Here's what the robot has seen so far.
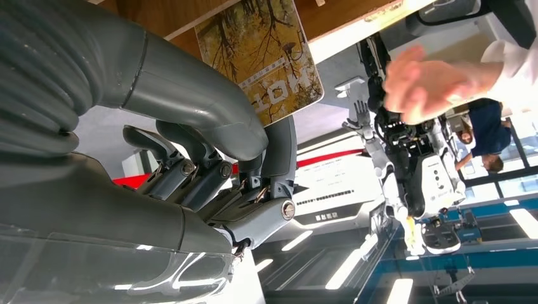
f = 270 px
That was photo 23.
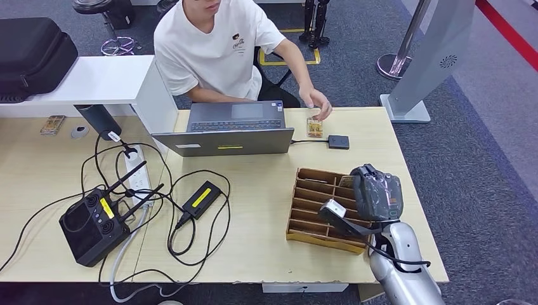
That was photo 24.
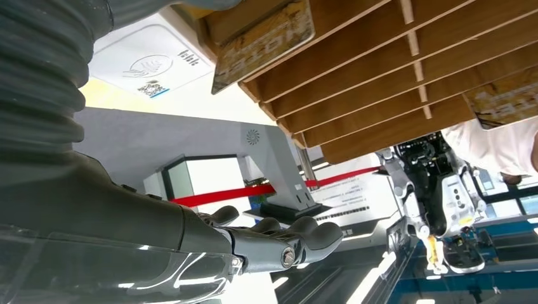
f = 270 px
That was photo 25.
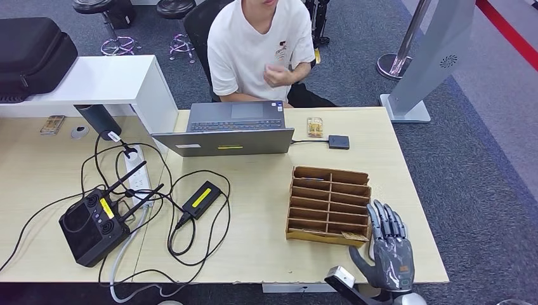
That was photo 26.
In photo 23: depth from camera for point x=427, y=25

0.85 m or so.

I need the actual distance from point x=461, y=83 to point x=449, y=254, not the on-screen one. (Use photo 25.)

Best guess: 2.09 m.

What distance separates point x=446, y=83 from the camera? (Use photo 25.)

Maybe 0.20 m.

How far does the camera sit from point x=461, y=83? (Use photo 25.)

Depth: 0.20 m.

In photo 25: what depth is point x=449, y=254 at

Close to 1.83 m.

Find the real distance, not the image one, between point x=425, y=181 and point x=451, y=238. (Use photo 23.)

Around 0.44 m, point to point.

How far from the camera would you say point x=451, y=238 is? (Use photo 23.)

About 1.80 m from the camera.

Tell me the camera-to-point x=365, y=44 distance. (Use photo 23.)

Close to 2.03 m.

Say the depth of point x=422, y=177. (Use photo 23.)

Roughly 1.76 m from the viewpoint.

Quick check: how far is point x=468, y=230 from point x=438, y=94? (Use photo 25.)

Around 2.17 m, point to point.

